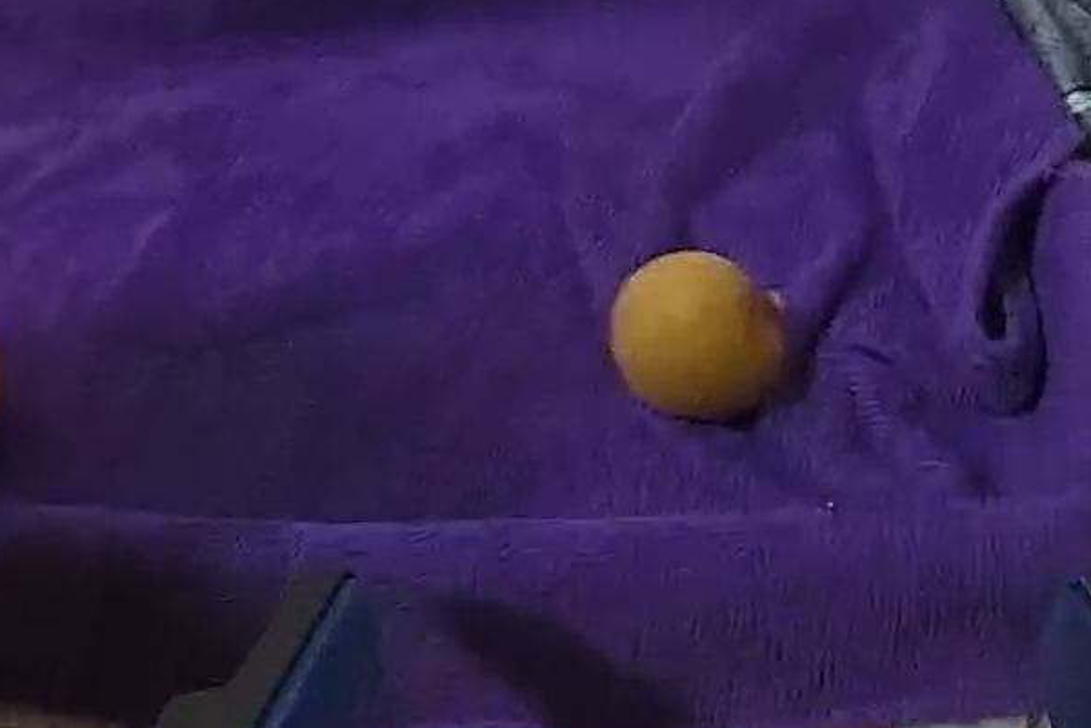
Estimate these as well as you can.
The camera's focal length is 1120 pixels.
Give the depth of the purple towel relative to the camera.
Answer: I'd estimate 23.9 cm.
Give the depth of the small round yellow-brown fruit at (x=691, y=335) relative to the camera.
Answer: I'd estimate 17.9 cm.
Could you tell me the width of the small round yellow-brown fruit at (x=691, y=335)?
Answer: 2.8 cm, roughly.
